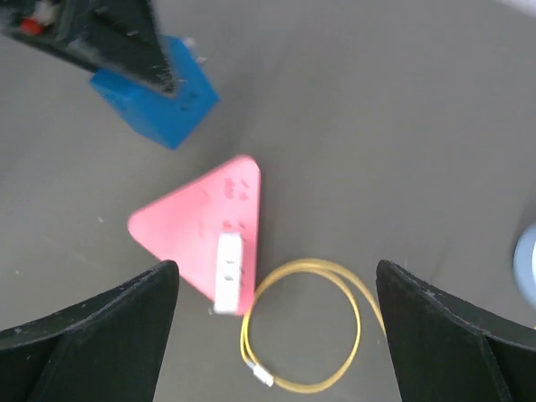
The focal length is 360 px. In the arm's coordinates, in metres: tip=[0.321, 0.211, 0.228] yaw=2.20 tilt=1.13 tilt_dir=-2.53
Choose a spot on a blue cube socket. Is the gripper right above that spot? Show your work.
Blue cube socket: at (166, 119)
Spot straight below the gripper: (271, 295)
Offset right in the picture ≈ -0.083 m
Offset up in the picture ≈ 0.124 m
Picture right, in the arm's axes = (cos(yaw), sin(yaw)) = (cos(2.20), sin(2.20)) = (-0.589, 0.808)
Picture up, in the arm's axes = (-sin(yaw), cos(yaw)) = (-0.808, -0.589)
Move = offset right × picture right + offset up × picture up = -0.083 × (-0.589, 0.808) + 0.124 × (-0.808, -0.589) = (-0.051, -0.140) m
New position = tip + move = (0.321, 0.211) + (-0.051, -0.140) = (0.270, 0.071) m
Length of the move = √((-0.051)² + (-0.140)²) = 0.149 m
Lined up (within 0.02 m)? 0.149 ≥ 0.02, so no
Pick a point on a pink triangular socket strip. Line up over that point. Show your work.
Pink triangular socket strip: at (180, 226)
Spot straight below the gripper: (271, 295)
Offset right in the picture ≈ -0.084 m
Offset up in the picture ≈ 0.059 m
Picture right, in the arm's axes = (cos(yaw), sin(yaw)) = (cos(2.20), sin(2.20)) = (-0.589, 0.808)
Picture up, in the arm's axes = (-sin(yaw), cos(yaw)) = (-0.808, -0.589)
Move = offset right × picture right + offset up × picture up = -0.084 × (-0.589, 0.808) + 0.059 × (-0.808, -0.589) = (0.002, -0.103) m
New position = tip + move = (0.321, 0.211) + (0.002, -0.103) = (0.323, 0.108) m
Length of the move = √(0.002² + (-0.103)²) = 0.103 m
Lined up already (within 0.02 m)? 0.103 ≥ 0.02, so no
